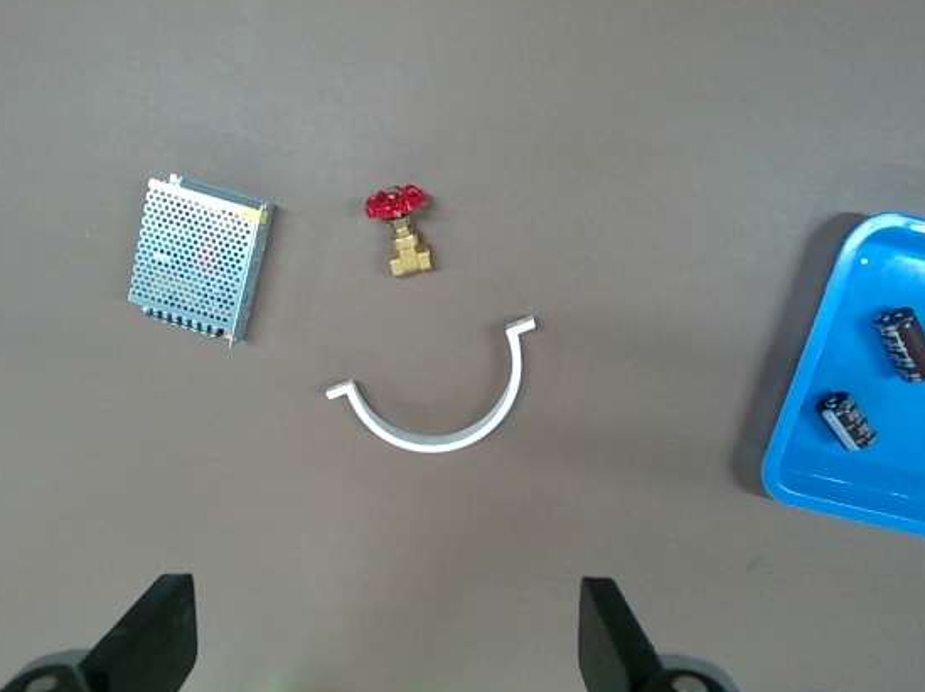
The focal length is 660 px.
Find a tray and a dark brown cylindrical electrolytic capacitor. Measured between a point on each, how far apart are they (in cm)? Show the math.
Tray: pixel (900, 484), depth ~ 60.3 cm
Dark brown cylindrical electrolytic capacitor: pixel (900, 329), depth ~ 54.7 cm
Gap across the image ~ 14.7 cm
Depth gap = 60.3 - 54.7 = 5.6 cm
Straight-line distance = sqrt(gap across the image**2 + depth gap**2) = sqrt(14.7**2 + 5.6**2) = 15.7 cm
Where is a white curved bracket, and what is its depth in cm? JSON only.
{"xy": [428, 443], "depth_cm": 60.7}
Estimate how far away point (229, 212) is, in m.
0.553
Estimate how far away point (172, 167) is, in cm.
58.2
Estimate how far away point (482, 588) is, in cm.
65.5
